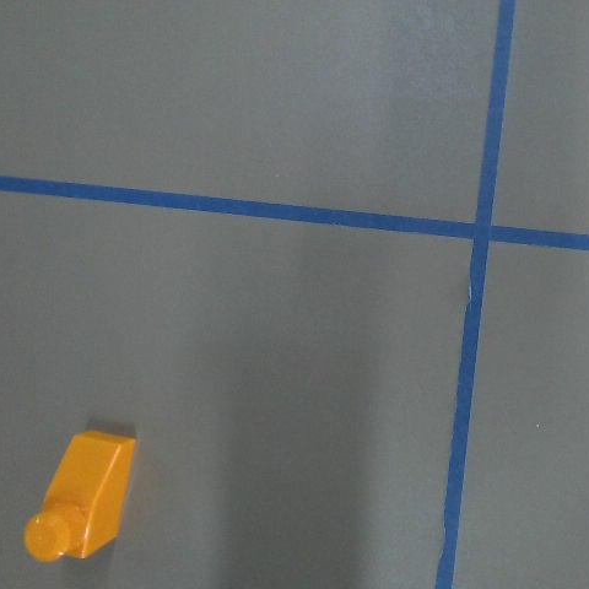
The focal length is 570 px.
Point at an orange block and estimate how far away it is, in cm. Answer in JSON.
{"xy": [82, 495], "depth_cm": 33.4}
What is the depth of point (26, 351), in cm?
37.3
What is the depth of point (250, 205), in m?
0.37
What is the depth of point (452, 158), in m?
0.37
